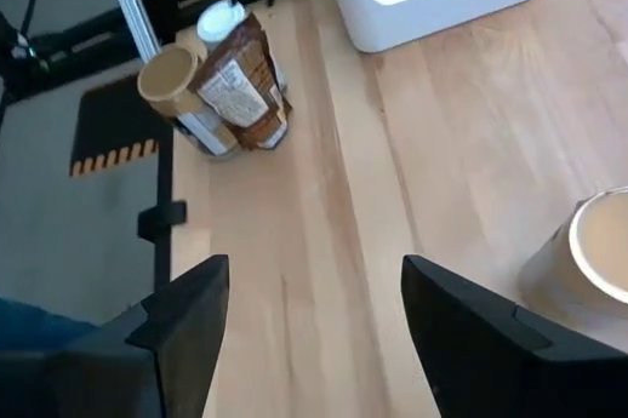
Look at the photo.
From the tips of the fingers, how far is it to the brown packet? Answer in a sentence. I'd put it at 24.8 cm.
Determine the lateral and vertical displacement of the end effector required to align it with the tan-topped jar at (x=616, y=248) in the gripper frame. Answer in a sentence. Move the gripper 14.4 cm to the right and 2.7 cm down.
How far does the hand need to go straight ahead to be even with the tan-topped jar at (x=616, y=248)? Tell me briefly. Roughly 6.3 cm ahead of the tips.
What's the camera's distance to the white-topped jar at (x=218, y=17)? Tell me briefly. Depth: 33.2 cm.
